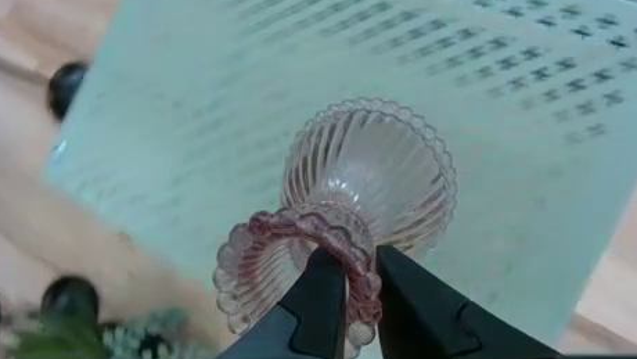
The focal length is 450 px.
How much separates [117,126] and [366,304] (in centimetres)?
24.9

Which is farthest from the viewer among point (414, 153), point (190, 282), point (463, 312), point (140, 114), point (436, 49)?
point (190, 282)

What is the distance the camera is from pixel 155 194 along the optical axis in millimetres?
274

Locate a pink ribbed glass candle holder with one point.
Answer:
[355, 203]

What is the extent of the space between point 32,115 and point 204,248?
38.1cm

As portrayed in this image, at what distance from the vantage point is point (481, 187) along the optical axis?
23.4 centimetres

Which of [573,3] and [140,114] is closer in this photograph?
[573,3]

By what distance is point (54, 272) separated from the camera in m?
0.47

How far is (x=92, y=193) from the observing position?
0.948 ft

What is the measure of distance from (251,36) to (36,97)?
1.106 feet

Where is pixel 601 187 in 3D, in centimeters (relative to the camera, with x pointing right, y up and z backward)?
(12.6, -0.4, -19.8)

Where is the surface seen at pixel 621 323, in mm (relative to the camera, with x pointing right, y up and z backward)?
(203, -97, -294)

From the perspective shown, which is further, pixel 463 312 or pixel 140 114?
pixel 140 114

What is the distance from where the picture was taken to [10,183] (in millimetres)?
509

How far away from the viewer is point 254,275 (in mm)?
123

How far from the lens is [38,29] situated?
53.1cm

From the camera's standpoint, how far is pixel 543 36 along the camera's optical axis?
222mm

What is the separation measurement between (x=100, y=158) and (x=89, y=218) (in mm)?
205
